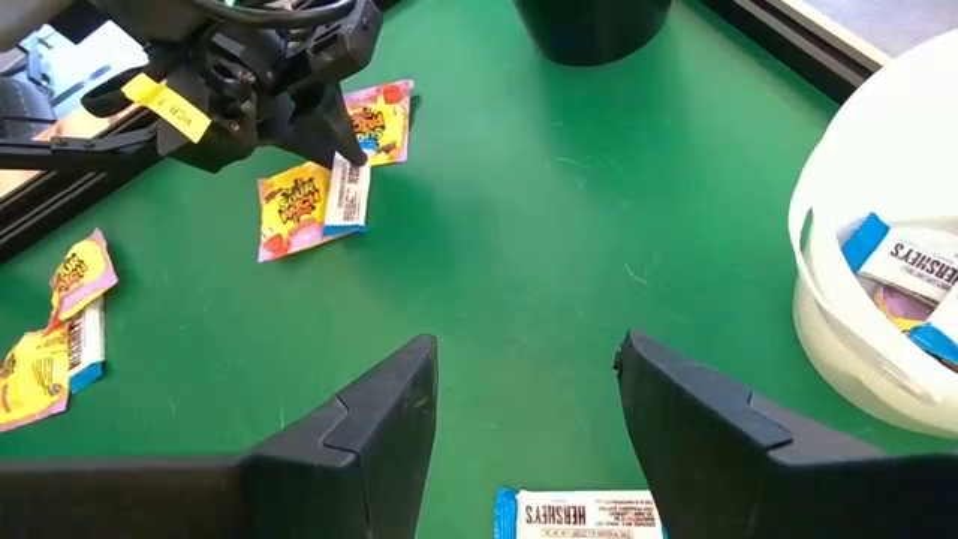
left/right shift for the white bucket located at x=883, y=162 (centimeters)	16.8 to the right
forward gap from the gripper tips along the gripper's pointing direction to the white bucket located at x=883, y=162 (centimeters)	12.4
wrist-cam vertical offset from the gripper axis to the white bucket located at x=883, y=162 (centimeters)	2.5 up
